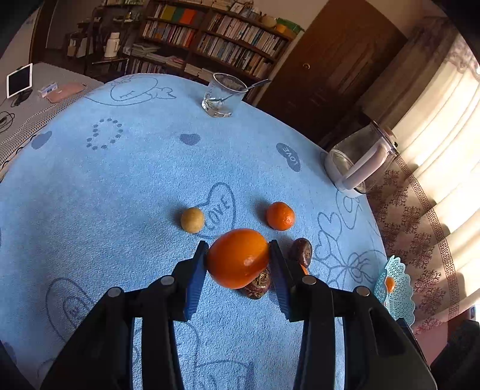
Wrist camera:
Operator: Is the 0.8in opening of the gripper too small for the orange near <237, 256>?
Robot: yes
Operator: Does the small yellowish round fruit near <192, 220> have a width below 0.4in?
Robot: no
Operator: Toward the orange near <237, 256>: does the small yellowish round fruit near <192, 220> go closer to the camera or farther from the camera?
Robot: closer
